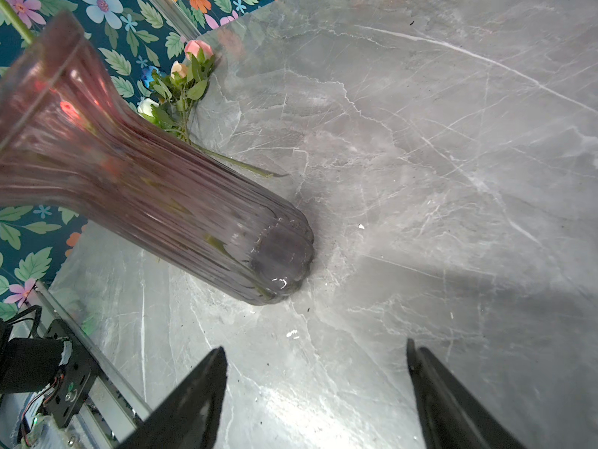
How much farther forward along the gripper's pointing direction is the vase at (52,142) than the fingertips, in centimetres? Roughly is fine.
4 cm.
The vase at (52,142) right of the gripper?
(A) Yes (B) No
B
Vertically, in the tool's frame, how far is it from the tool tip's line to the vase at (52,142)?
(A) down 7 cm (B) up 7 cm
B
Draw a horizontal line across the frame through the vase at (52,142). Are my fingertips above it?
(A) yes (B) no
B
